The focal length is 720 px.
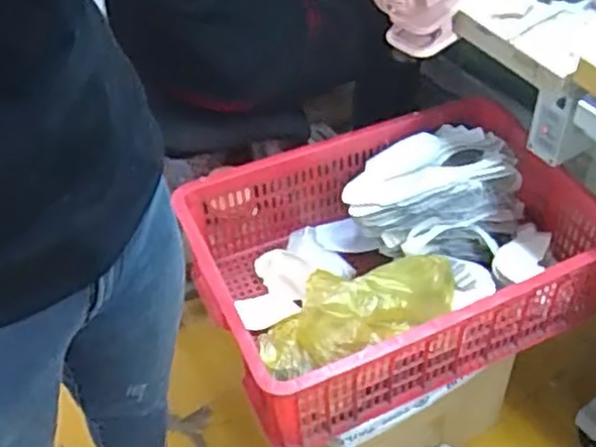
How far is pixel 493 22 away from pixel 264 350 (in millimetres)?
571

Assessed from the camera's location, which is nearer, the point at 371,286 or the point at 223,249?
the point at 371,286

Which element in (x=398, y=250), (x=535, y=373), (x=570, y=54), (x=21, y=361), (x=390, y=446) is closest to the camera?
(x=21, y=361)

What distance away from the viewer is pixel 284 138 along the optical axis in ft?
4.367

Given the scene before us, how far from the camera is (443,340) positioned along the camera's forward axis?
1.000m

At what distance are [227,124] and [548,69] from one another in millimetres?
536

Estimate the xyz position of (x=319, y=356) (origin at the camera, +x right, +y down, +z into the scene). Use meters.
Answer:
(0.030, 0.184, 0.984)

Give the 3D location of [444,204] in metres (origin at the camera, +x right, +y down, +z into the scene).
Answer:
(0.230, -0.030, 1.106)

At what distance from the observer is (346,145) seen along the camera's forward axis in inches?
47.79

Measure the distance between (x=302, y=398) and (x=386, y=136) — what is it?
1.665ft

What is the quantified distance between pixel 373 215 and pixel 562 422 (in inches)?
25.32

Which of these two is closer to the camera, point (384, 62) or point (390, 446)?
point (390, 446)

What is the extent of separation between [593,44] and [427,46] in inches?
9.49

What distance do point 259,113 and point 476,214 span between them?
1.413 feet

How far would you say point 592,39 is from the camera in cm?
96.4

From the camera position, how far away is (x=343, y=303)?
37.49 inches

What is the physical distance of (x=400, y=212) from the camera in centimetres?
112.0

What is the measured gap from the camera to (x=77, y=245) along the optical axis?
1.847 feet

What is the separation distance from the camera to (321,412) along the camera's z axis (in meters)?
0.988

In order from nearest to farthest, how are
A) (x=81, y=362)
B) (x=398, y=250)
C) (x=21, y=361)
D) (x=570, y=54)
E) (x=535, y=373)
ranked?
1. (x=21, y=361)
2. (x=81, y=362)
3. (x=570, y=54)
4. (x=398, y=250)
5. (x=535, y=373)

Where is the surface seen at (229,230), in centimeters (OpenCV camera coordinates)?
(-11.8, 1.4, 129.4)

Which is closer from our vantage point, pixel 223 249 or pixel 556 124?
pixel 556 124

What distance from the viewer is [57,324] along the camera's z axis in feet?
1.958
